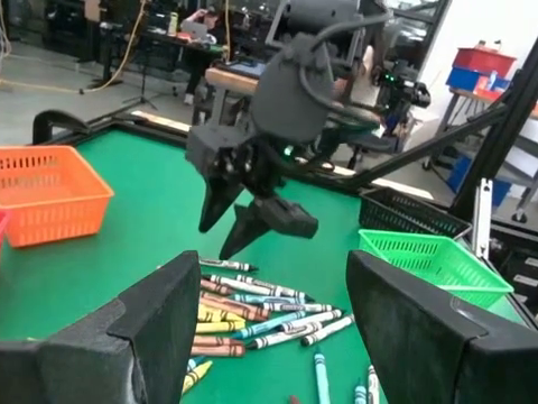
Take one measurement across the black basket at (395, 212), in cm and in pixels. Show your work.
True size ≈ 15.4 cm
Edges: (361, 206), (453, 216)
Apparent size = √((453 - 361)² + (216 - 206)²) = 93 px
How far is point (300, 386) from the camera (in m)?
0.292
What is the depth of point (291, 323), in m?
0.345
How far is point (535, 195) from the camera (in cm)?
308.3
